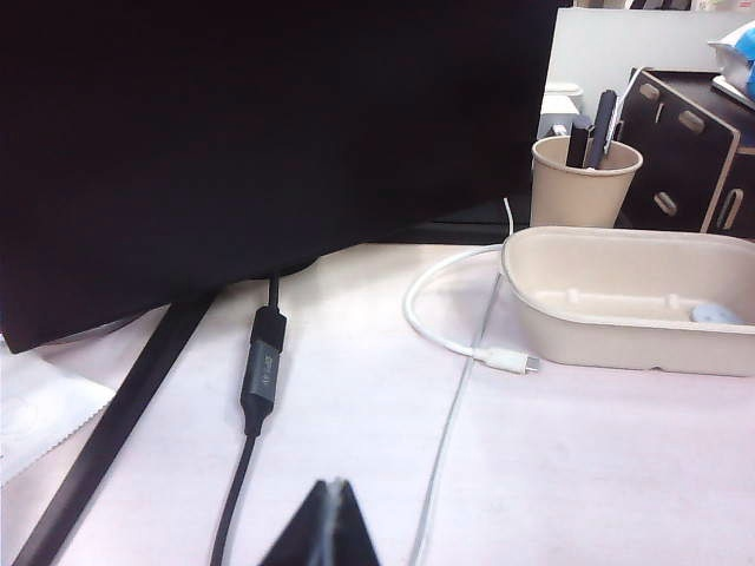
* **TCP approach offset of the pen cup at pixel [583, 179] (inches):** 11.6
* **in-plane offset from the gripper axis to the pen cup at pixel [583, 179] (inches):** right 5.5; down 1.4
